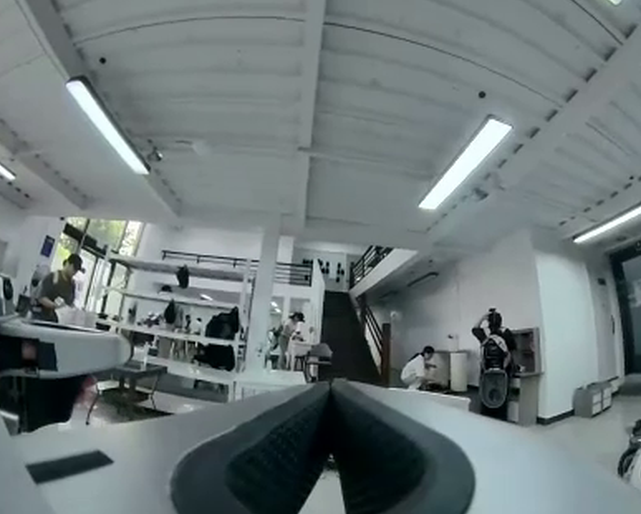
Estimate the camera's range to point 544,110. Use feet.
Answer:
4.7 feet
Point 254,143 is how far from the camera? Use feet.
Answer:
7.5 feet
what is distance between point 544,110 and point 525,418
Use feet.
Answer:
11.5 feet
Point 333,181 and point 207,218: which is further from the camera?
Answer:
Point 207,218
